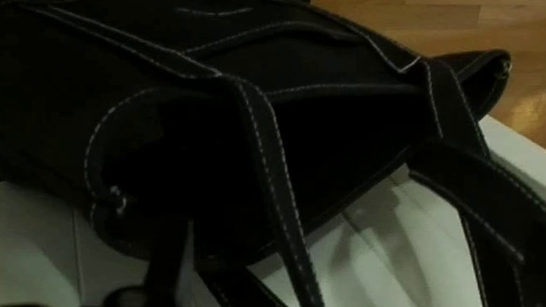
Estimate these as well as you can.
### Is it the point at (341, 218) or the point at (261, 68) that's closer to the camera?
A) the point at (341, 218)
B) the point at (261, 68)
B) the point at (261, 68)

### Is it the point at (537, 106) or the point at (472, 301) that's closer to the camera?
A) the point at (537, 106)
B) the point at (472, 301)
B) the point at (472, 301)

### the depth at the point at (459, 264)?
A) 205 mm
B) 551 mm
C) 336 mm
B) 551 mm

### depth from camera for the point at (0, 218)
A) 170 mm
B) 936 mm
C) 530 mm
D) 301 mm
C) 530 mm

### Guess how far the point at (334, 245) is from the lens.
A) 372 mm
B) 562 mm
B) 562 mm

